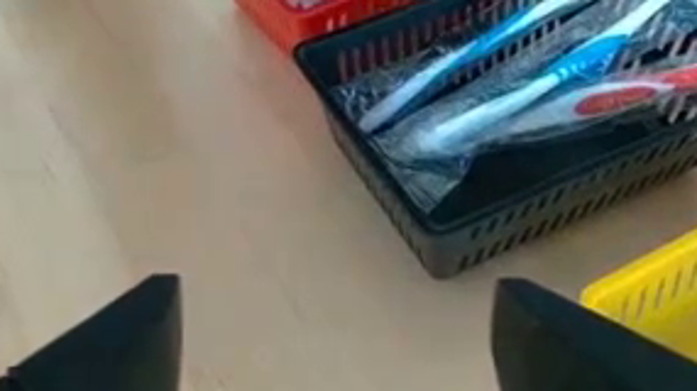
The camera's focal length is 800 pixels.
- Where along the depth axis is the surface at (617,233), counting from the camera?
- Maybe 0.327 metres.
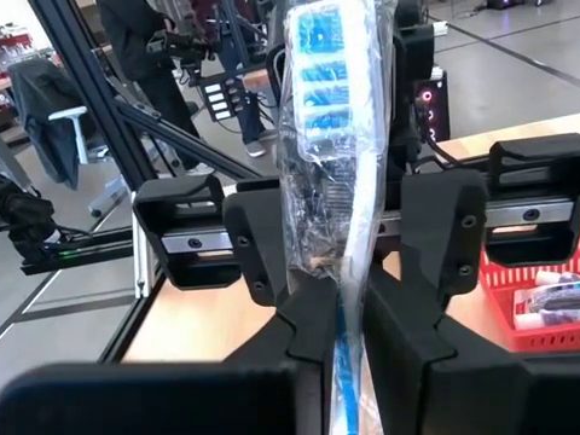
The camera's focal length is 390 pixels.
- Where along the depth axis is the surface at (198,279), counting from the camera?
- Maybe 0.194 metres.
